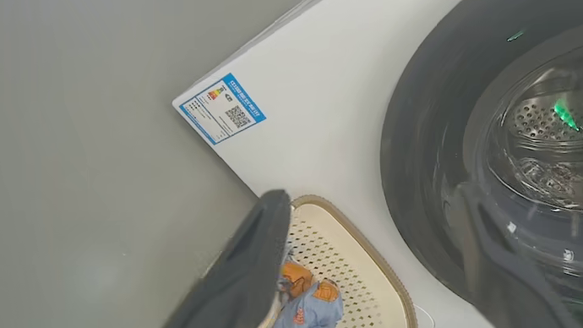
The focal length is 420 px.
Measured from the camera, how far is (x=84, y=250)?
457mm

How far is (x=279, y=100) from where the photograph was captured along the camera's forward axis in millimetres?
476

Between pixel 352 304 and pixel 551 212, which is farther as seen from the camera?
pixel 352 304

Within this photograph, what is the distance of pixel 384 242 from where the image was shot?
56.2 centimetres

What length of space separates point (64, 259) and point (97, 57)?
0.225 meters

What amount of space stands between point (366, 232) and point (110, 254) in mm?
292

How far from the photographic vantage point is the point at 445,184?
1.389 feet

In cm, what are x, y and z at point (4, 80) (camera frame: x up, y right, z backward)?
(8.1, -27.0, -44.9)

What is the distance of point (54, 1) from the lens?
50.5cm

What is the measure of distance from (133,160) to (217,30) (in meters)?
0.255

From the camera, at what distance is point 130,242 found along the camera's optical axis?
0.491m

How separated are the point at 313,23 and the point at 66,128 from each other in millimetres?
276

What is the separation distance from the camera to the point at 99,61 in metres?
0.523

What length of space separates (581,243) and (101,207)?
548 millimetres

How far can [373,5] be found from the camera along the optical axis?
1.198ft

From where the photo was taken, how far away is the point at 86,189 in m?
0.474

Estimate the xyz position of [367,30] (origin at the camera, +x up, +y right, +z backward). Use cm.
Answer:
(12.6, 7.0, -38.1)

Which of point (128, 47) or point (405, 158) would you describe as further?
point (128, 47)

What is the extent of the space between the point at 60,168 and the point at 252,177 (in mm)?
208

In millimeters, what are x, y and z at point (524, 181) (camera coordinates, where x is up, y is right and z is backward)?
(-24, 280, -468)

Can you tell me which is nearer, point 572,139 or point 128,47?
point 572,139
